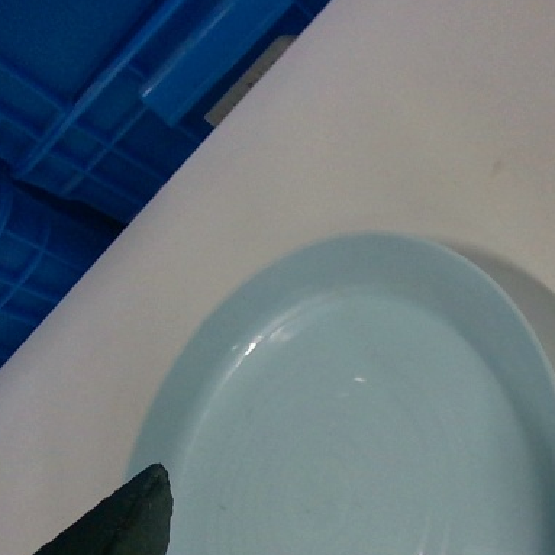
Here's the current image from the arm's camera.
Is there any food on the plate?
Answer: No, it's empty.
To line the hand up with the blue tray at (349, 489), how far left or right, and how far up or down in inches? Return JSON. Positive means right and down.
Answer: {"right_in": -0.5, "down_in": 2.5}
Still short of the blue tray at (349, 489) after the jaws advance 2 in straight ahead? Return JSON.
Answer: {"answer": true}
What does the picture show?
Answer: A light blue plate sits on a white surface, with blue plastic crates beyond its edge and a dark gripper tip at the bottom left.
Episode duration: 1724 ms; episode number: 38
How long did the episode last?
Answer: The episode lasted 1724 ms.
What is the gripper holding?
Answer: Nothing that can be seen.
